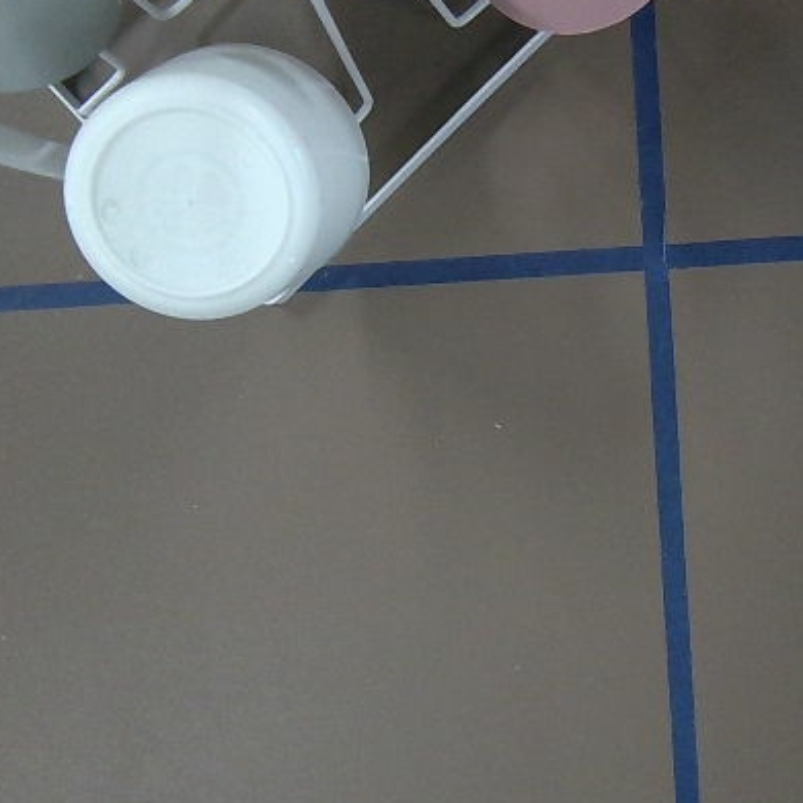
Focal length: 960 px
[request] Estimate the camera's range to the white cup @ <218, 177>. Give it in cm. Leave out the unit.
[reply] 21.6
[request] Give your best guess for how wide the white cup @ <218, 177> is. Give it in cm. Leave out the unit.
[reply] 5.8
